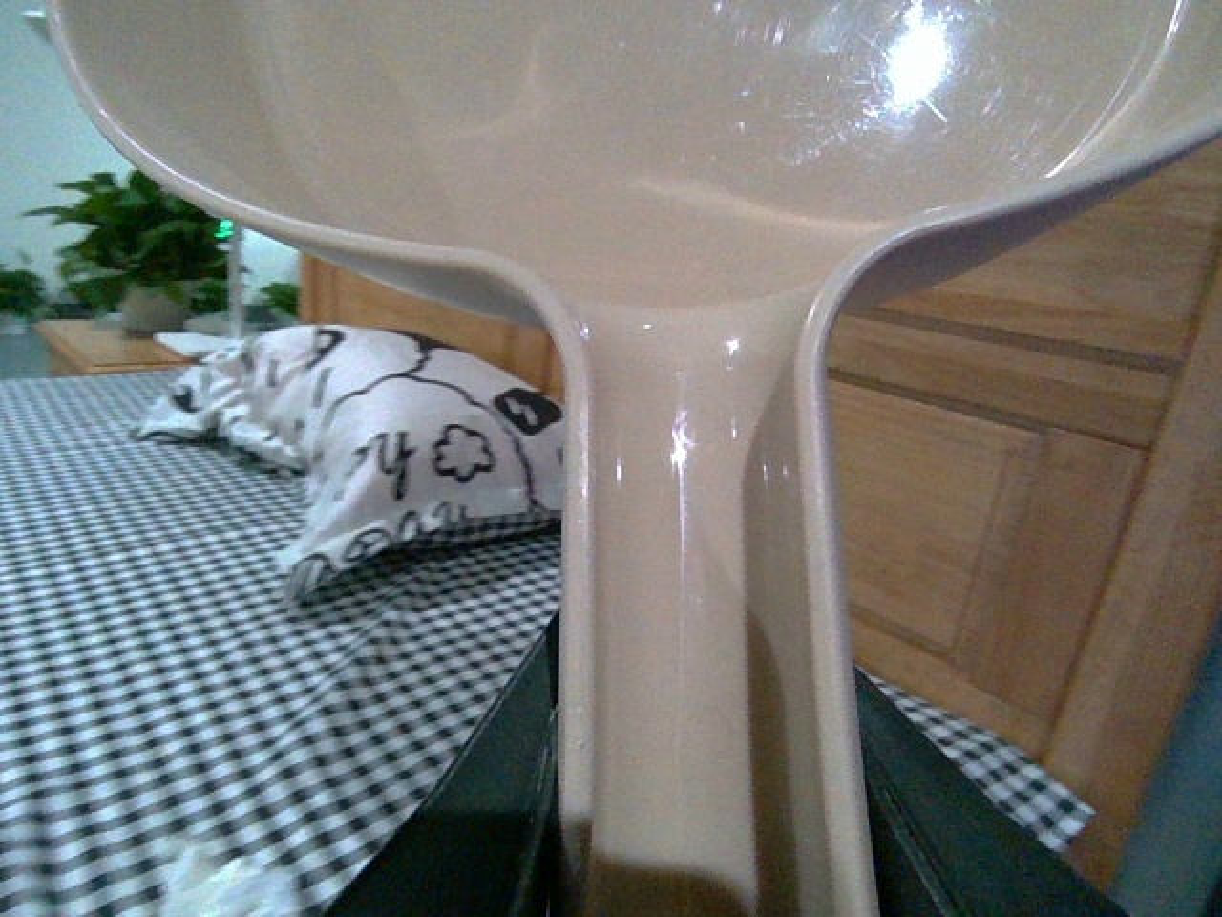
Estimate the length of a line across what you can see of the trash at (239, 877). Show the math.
Real size ≈ 6.9 cm
Edges: (165, 877), (296, 877)
Size in the image = 296 − 165 = 131 px
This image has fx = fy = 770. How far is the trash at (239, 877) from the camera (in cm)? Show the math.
Depth = focal length × real size ÷ size in the image = 770 × 6.9 ÷ 131 = 40.6 cm
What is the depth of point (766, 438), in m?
0.089
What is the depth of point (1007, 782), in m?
0.588
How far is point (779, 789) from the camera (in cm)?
7.5
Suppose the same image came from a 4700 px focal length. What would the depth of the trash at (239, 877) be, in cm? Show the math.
Depth = focal length × real size ÷ size in the image = 4700 × 6.9 ÷ 131 = 247.6 cm
